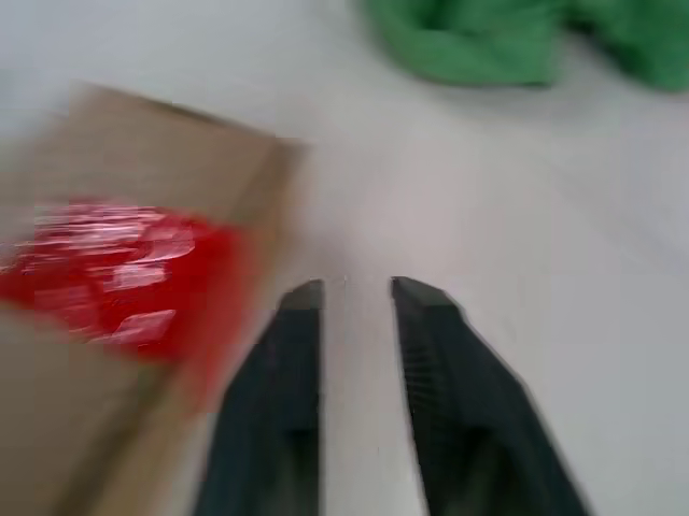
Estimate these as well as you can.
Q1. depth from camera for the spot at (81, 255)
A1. 13.1 cm

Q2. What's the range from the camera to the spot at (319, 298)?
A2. 8.6 cm

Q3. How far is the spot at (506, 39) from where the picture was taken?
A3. 28.3 cm

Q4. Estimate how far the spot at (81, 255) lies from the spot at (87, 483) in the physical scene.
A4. 6.7 cm

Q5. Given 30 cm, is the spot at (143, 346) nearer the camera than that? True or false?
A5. true

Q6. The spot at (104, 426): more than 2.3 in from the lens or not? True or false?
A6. true

